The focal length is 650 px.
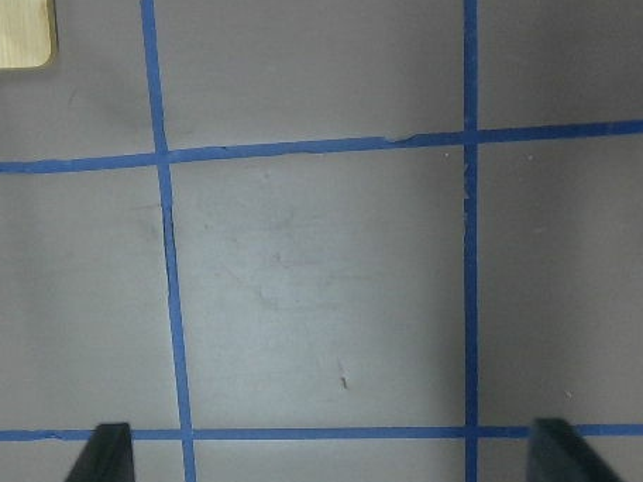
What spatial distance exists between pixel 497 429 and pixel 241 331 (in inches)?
8.56

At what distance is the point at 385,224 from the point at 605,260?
6.62 inches

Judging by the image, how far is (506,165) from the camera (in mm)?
505

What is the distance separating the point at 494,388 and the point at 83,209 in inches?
14.08

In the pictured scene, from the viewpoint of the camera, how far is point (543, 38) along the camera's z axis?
49.7 cm

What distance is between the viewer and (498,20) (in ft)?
1.627

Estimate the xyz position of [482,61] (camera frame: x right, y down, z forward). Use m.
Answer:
(0.118, -0.132, 0.499)

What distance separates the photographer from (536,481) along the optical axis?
0.446ft

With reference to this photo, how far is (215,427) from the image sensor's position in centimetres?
53.0

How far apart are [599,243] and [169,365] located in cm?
35.1

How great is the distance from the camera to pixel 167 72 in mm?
507

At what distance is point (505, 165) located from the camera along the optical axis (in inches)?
19.88

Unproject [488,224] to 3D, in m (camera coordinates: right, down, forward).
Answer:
(0.127, -0.012, 0.509)

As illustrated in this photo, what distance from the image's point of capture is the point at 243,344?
20.63 inches

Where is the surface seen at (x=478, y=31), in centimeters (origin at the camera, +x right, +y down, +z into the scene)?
(11.5, -15.3, 49.7)

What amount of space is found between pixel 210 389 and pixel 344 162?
214 mm

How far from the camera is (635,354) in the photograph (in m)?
0.517

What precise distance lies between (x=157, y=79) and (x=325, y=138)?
139mm
